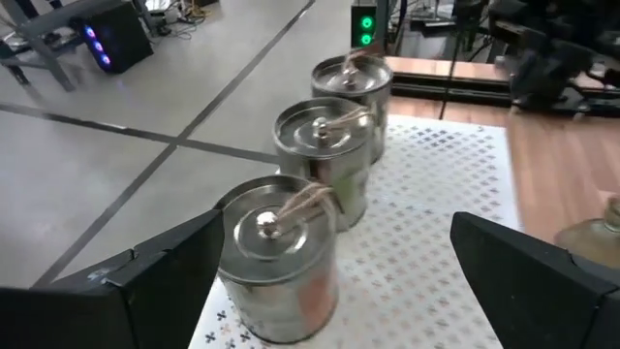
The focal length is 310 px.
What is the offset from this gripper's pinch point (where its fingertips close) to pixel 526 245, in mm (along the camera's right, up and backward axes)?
(43, 2, 32)

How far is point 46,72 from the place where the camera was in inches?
117.85

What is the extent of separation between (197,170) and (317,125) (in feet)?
5.80

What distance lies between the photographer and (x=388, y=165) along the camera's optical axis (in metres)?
0.33

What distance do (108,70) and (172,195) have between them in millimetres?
1883

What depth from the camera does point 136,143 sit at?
2.10m

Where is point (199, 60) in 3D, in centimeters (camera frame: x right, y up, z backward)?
(-105.4, 108.6, -290.5)

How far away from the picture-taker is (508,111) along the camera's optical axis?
0.63 m

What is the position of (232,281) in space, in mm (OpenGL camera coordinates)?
(-41, -54, -161)

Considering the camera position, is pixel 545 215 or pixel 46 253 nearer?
pixel 545 215

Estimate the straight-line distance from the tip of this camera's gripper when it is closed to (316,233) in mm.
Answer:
68

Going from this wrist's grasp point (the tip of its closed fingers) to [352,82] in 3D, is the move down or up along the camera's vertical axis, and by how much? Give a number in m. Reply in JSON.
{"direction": "up", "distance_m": 0.103}

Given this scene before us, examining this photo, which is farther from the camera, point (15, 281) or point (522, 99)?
point (15, 281)

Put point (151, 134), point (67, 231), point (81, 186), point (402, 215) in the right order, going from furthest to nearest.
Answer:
point (151, 134)
point (81, 186)
point (67, 231)
point (402, 215)

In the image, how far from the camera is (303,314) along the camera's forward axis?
192mm

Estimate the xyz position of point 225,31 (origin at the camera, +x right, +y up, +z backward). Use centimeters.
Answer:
(-93.0, 155.7, -333.2)

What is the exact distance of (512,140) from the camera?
0.57 metres

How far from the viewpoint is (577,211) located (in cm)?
45.0

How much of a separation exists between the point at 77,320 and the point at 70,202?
7.168 feet

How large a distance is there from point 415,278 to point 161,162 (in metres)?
1.99

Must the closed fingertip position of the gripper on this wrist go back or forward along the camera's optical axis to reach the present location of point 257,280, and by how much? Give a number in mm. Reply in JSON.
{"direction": "forward", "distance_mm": 49}

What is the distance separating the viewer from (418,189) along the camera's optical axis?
0.30 metres

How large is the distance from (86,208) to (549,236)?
2.04 meters

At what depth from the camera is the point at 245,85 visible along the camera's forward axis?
8.220 ft

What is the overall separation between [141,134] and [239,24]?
1.90 m

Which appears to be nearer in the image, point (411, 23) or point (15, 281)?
point (15, 281)

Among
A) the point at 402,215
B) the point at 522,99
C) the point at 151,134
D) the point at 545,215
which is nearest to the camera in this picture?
the point at 402,215
